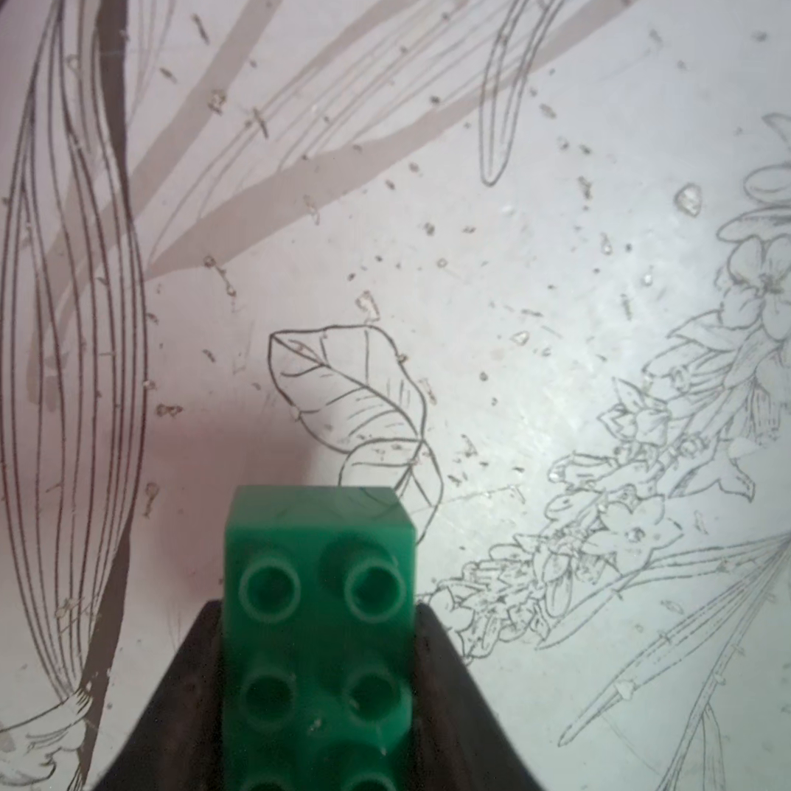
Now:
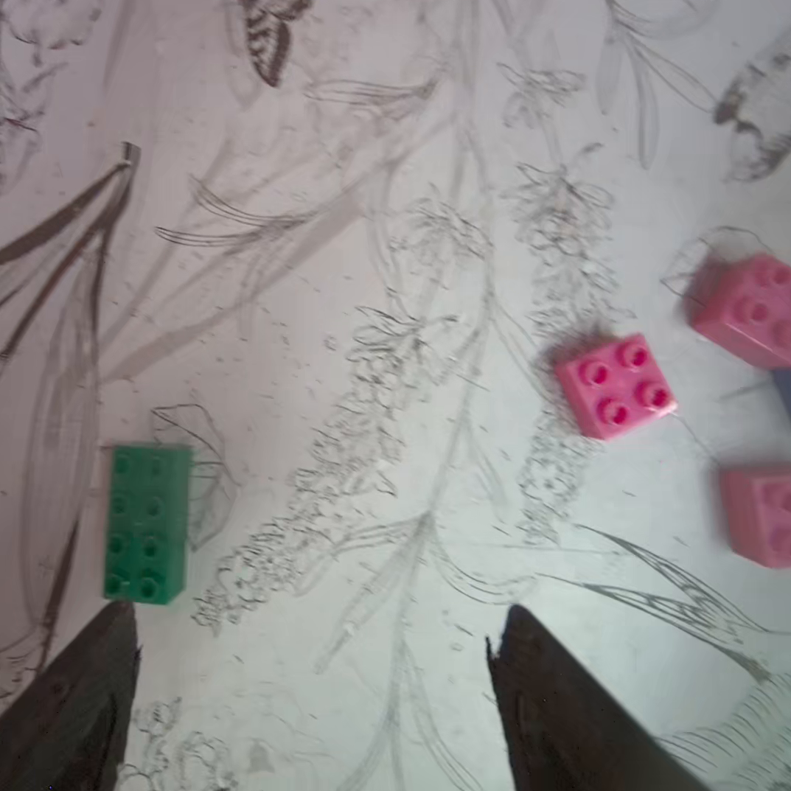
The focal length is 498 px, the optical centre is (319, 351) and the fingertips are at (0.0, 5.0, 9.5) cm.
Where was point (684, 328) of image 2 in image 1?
out of view
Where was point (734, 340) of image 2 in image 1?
out of view
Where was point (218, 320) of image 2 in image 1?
[432, 131]
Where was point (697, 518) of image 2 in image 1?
out of view
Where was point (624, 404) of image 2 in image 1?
out of view
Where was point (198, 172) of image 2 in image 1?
out of view
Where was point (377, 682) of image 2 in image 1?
[653, 753]
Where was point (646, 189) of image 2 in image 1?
out of view
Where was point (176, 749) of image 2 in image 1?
out of view
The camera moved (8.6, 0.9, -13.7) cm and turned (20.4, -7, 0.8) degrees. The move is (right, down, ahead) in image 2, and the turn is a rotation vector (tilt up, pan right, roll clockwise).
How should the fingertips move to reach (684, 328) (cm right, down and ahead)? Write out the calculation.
In image 1: out of view, so can't triangulate
Estimated depth ≈ 21.8 cm
Right of the camera = (x − centre x) × depth / focal length = (684 − 319) × 21.8 / 498 = 16.0 cm
Down from the camera = (y − centre y) × depth / focal length = (328 − 351) × 21.8 / 498 = -1.0 cm
From the fingertips = (right, down, depth) − fingertips = (16.0, -1.0, 21.8) − (0.0, 5.0, 9.5) = (16.0, -6.0, 12.3) cm
Would the fingertips close on that exact spot? no
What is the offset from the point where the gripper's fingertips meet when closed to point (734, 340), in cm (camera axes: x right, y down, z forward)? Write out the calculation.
In image 1: out of view, so can't triangulate
Estimated depth ≈ 20.7 cm
Right of the camera ≈ 17.4 cm
Down from the camera ≈ -0.4 cm
From the fingertips = (right, down, depth) − fingertips = (17.4, -0.4, 20.7) − (0.0, 5.0, 9.5) = (17.4, -5.4, 11.2) cm
Would the fingertips close on that exact spot? no
